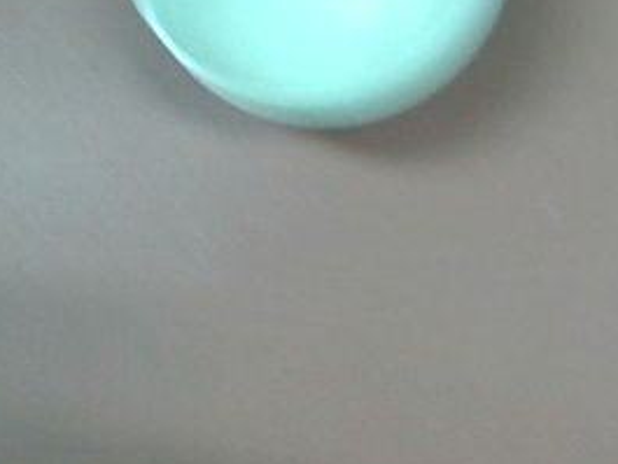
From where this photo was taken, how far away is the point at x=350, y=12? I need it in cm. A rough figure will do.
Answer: roughly 36cm
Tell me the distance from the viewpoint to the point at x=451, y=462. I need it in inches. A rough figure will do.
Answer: roughly 14in
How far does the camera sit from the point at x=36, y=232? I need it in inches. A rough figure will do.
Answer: roughly 16in
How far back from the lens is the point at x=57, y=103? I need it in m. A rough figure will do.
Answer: roughly 0.40m
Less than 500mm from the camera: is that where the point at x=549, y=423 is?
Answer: yes
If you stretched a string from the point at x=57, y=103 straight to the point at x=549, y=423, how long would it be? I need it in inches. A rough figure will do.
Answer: roughly 9in
